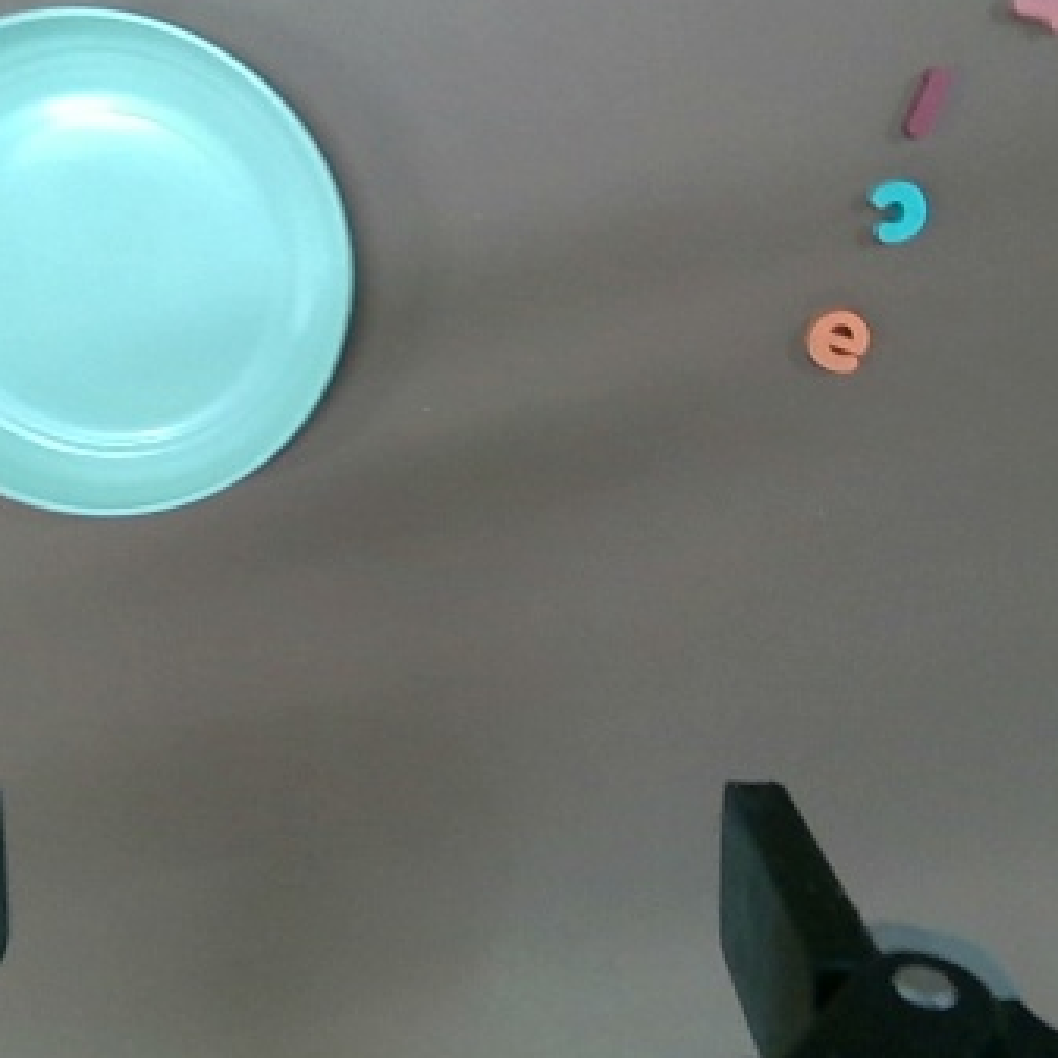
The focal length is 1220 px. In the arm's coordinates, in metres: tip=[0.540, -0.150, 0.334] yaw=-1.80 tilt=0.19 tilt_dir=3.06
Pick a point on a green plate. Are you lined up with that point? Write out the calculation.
Green plate: pixel (89, 233)
Going straight down, the gripper lands at: (391, 272)
Error right in the image ≈ -0.119 m
Error up in the image ≈ 0.021 m
Image right, in the arm's axes = (cos(yaw), sin(yaw)) = (cos(-1.80), sin(-1.80)) = (-0.227, -0.974)
Image up, in the arm's axes = (-sin(yaw), cos(yaw)) = (0.974, -0.227)
Move = error right × image right + error up × image up = -0.119 × (-0.227, -0.974) + 0.021 × (0.974, -0.227) = (0.047, 0.111) m
New position = tip + move = (0.540, -0.150) + (0.047, 0.111) = (0.587, -0.039) m
Length of the move = √(0.047² + 0.111²) = 0.121 m
Lined up (within 0.02 m)? 0.121 ≥ 0.02, so no
